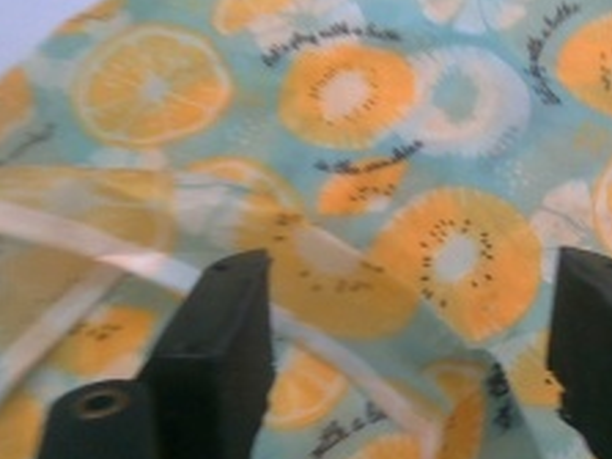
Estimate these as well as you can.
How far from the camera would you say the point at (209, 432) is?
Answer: 7.4 cm from the camera.
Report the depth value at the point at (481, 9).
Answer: 22.2 cm from the camera.
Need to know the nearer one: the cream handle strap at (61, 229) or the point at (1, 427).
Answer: the point at (1, 427)
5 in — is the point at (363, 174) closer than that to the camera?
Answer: No.
